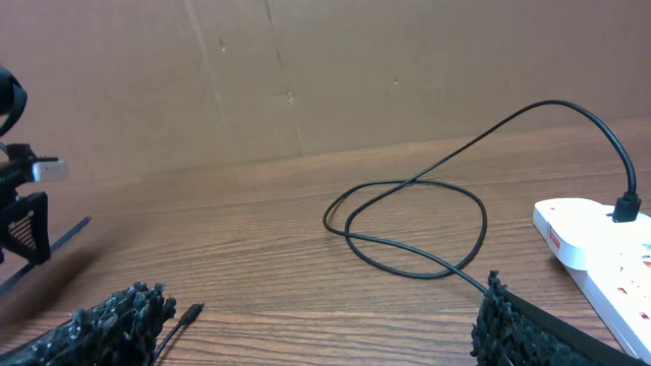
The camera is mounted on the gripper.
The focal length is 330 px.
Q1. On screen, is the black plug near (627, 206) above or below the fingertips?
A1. above

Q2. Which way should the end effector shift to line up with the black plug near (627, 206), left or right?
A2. right

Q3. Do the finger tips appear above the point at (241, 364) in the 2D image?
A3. yes

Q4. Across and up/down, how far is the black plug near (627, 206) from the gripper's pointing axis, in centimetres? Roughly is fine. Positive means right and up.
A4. (25, -6)

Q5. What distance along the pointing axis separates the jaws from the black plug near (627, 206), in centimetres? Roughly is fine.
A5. 16

